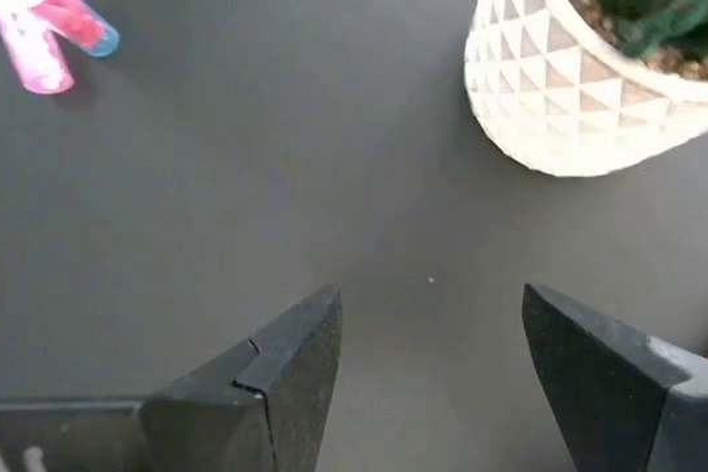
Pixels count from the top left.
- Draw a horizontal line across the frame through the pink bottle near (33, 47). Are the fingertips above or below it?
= below
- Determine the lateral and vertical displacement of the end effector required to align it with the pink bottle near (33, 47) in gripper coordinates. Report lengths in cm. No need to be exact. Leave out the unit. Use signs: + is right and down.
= (-22, -7)
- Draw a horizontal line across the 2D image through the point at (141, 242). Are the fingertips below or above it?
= below
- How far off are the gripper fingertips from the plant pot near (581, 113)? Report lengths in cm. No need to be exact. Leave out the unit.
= 11
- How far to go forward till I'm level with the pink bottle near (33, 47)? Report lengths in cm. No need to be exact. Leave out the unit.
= 17
